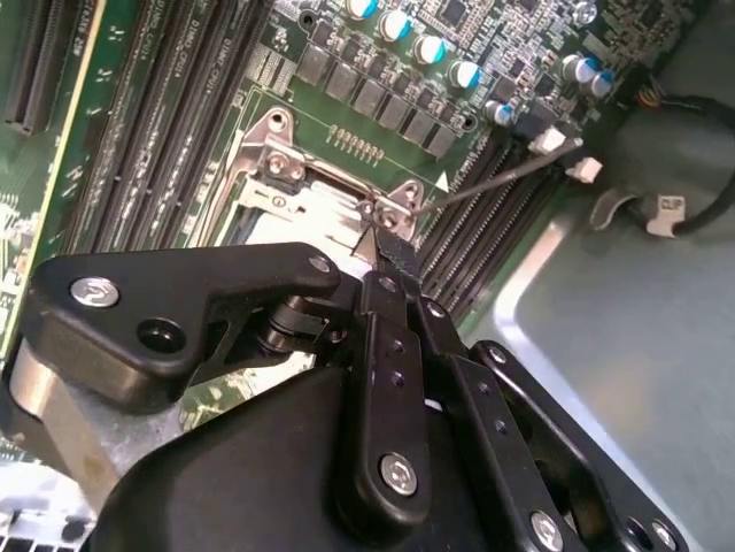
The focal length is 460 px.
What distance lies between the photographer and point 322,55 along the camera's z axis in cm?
14.2

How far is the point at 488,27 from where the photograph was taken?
0.153 meters

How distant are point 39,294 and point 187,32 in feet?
0.352

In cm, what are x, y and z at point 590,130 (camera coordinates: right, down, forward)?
(8.9, -5.7, 17.8)

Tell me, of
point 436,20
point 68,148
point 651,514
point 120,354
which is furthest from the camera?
point 436,20

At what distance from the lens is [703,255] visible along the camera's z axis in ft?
0.452

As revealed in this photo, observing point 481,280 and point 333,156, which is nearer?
point 333,156

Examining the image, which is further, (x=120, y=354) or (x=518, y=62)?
(x=518, y=62)

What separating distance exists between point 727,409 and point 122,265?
0.147 meters

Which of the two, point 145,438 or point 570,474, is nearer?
point 145,438

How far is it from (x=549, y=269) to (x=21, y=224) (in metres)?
0.201

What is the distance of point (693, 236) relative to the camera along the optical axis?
0.468ft

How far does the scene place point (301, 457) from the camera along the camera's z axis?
66 millimetres

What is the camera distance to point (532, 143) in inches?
6.35

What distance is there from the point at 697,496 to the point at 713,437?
0.052ft

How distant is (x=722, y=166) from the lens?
0.137 metres

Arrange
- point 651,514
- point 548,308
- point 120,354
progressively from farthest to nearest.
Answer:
1. point 548,308
2. point 651,514
3. point 120,354

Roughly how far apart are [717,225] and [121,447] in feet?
0.538

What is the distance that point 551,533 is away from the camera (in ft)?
0.221

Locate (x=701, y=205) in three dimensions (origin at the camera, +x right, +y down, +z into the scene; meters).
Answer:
(0.104, -0.022, 0.139)

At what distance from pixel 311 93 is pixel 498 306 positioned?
0.397ft

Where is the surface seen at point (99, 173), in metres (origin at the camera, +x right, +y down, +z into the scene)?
(-0.088, -0.034, 0.148)

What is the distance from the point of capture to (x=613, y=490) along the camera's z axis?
3.48 inches
